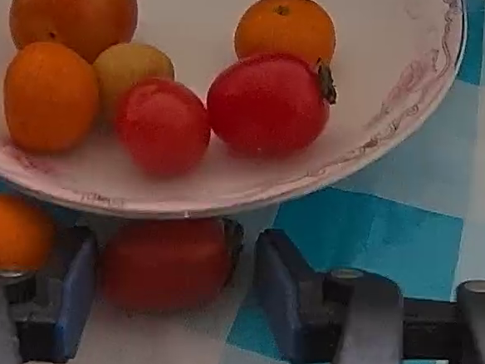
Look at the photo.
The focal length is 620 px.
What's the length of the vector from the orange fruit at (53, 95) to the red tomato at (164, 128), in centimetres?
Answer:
Best guess: 3.5 cm.
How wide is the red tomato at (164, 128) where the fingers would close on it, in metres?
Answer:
Roughly 0.025 m.
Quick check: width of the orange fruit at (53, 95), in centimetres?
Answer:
It measures about 2.9 cm.
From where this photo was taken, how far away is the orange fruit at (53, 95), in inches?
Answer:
It's about 7.0 in away.
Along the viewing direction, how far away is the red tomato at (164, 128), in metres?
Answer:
The depth is 0.170 m.
